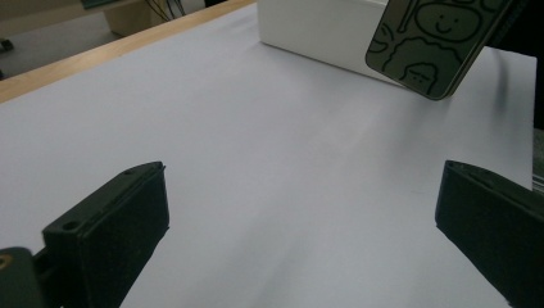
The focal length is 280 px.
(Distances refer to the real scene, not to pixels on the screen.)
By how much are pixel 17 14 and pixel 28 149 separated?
4.204 feet

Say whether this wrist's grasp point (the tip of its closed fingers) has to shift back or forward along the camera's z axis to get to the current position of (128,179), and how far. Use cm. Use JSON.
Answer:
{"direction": "back", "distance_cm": 3.6}

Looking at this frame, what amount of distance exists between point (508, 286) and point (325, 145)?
21.8 centimetres

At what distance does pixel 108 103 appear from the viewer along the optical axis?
12.53 inches

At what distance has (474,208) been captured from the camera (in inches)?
3.01

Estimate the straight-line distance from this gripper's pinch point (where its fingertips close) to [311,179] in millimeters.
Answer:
141

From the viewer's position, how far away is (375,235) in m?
0.21

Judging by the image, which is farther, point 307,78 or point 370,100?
point 307,78

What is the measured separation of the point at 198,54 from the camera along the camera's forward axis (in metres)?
0.41

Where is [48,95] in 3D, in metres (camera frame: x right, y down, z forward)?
(-0.263, -0.069, 0.324)

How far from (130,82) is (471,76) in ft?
1.53

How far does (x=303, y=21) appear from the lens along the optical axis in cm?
37.2

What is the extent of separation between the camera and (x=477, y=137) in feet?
0.98

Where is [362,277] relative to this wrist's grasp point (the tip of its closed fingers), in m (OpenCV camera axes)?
(0.052, 0.077, 0.077)

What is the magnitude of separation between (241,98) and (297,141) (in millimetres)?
97

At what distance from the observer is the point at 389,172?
0.857 feet

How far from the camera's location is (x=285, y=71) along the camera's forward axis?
38.6cm

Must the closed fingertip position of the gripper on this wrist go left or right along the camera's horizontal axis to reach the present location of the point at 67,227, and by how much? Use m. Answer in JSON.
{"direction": "left", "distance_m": 0.053}

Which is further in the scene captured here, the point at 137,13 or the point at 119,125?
the point at 137,13

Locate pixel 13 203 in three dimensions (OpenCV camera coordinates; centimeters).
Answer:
(-20.7, 3.9, 22.1)

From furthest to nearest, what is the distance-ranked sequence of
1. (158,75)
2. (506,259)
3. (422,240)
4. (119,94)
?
(158,75)
(119,94)
(422,240)
(506,259)

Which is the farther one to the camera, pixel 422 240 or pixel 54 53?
pixel 54 53

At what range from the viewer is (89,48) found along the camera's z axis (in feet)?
5.53

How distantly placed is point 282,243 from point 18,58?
207.2 cm

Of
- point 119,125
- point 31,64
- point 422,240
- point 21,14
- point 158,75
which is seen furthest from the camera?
point 31,64

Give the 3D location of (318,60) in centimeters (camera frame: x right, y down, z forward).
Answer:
(6.8, -13.7, 40.8)
